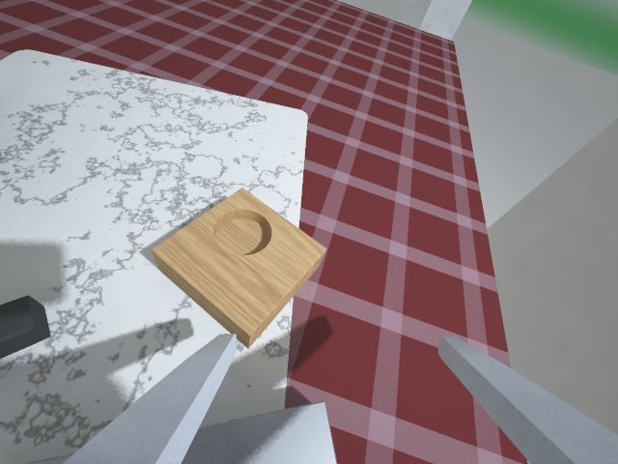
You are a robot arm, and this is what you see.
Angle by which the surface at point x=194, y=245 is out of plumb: 90 degrees
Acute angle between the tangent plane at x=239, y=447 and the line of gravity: 90 degrees
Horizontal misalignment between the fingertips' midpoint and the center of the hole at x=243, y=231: 7.2 cm
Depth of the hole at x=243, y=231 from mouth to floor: 0.8 cm
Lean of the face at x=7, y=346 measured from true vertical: 0 degrees
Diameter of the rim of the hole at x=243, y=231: 3.0 cm
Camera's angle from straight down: 39 degrees
